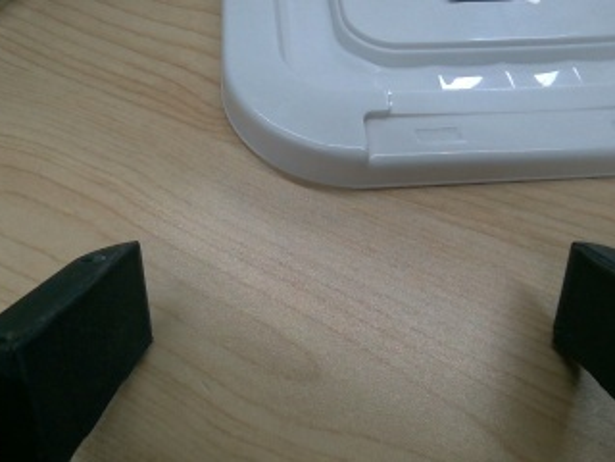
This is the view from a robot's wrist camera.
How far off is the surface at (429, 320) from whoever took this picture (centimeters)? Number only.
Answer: 9.6
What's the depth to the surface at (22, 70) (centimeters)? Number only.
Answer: 13.5
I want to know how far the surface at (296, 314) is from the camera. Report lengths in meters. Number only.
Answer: 0.097
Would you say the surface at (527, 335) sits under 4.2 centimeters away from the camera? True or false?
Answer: False.
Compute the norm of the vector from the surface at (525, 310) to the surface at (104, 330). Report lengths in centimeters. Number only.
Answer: 8.9
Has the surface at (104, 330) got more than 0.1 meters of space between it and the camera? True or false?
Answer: False.
